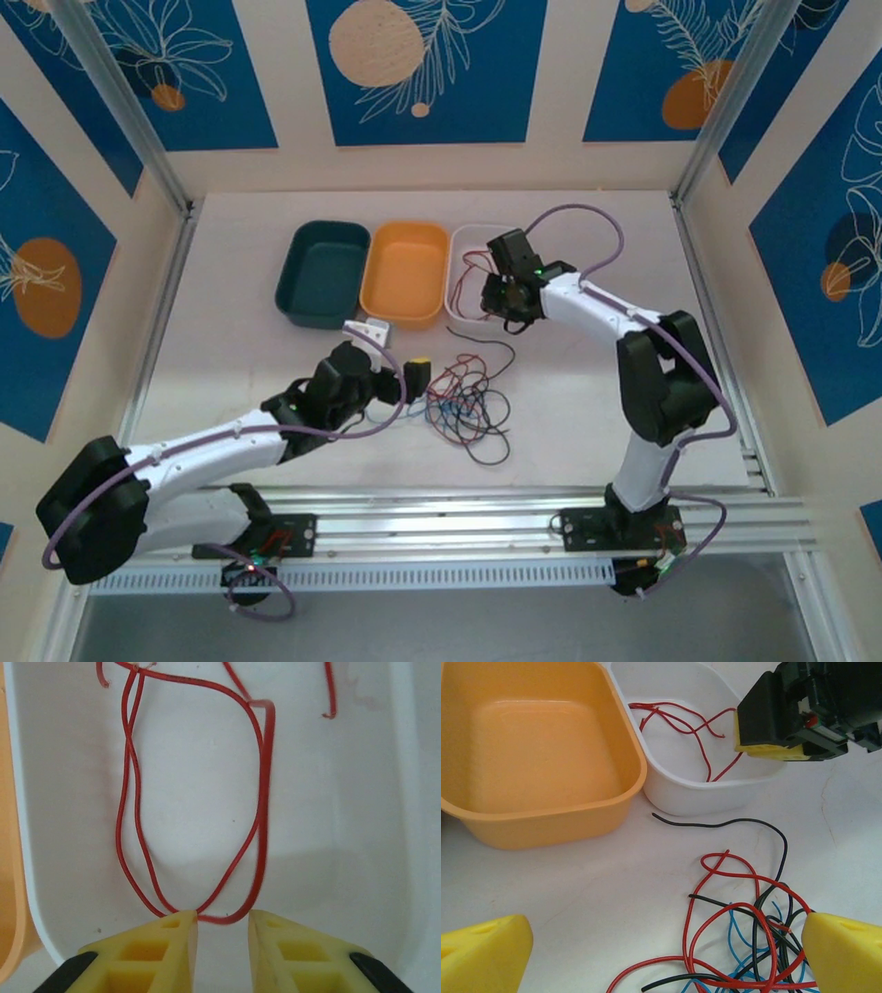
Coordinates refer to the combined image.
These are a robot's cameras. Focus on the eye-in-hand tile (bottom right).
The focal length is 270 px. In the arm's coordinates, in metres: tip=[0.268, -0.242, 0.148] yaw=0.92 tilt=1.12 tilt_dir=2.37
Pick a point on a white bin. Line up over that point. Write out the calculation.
White bin: at (696, 804)
Going straight down, the gripper lands at: (622, 984)
Error right in the picture ≈ 0.055 m
Error up in the picture ≈ 0.155 m
Picture right, in the arm's axes = (cos(yaw), sin(yaw)) = (cos(0.92), sin(0.92)) = (0.606, 0.796)
Picture up, in the arm's axes = (-sin(yaw), cos(yaw)) = (-0.796, 0.606)
Move = error right × picture right + error up × picture up = 0.055 × (0.606, 0.796) + 0.155 × (-0.796, 0.606) = (-0.090, 0.138) m
New position = tip + move = (0.268, -0.242) + (-0.090, 0.138) = (0.178, -0.104) m
Distance to move = √((-0.090)² + 0.138²) = 0.165 m
Already lined up (within 0.02 m)? 0.165 ≥ 0.02, so no
